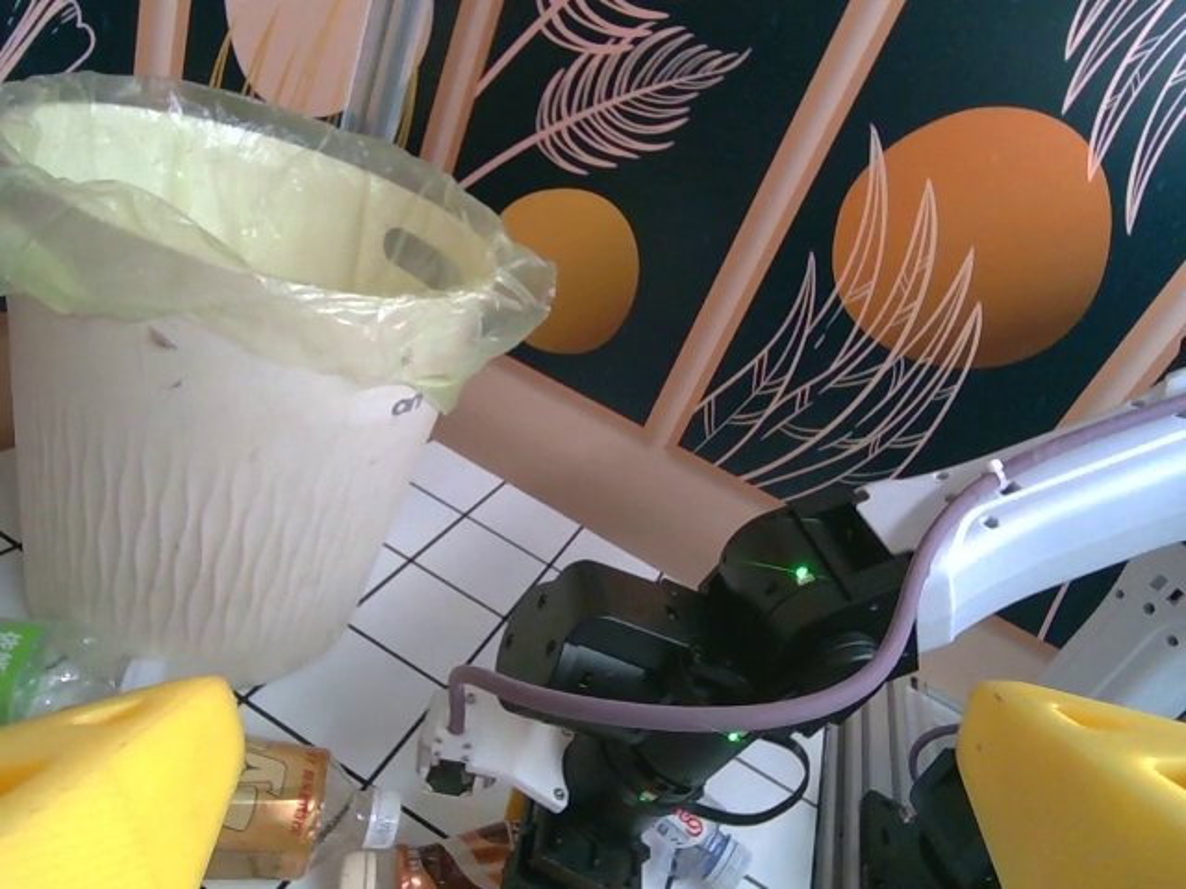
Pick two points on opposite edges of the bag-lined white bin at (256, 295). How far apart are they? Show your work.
Real size ~ 37.4 cm
Edges: (125, 652), (301, 117)
Size in the image = sqrt((301 - 125)**2 + (652 - 117)**2) = 563 px
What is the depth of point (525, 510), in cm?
79.2
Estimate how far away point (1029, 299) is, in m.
0.655
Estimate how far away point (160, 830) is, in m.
0.078
